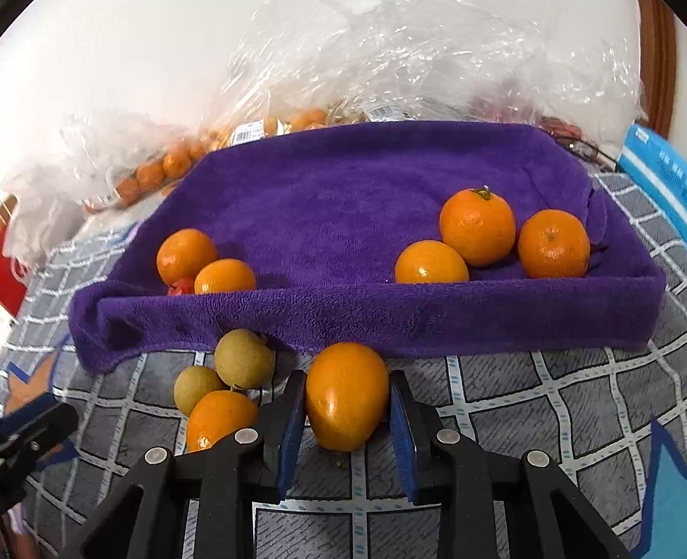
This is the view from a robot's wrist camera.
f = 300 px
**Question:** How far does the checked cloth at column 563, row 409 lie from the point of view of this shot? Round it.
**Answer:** The checked cloth at column 563, row 409 sits about 9cm away.

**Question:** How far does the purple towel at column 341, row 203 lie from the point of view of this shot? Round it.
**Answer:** The purple towel at column 341, row 203 sits about 22cm away.

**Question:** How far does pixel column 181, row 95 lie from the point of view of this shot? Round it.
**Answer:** Pixel column 181, row 95 sits about 36cm away.

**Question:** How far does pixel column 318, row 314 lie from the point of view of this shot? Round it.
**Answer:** Pixel column 318, row 314 sits about 12cm away.

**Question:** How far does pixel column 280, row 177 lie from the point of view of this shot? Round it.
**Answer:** Pixel column 280, row 177 sits about 26cm away.

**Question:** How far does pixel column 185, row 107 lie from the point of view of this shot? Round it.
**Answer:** Pixel column 185, row 107 sits about 38cm away.

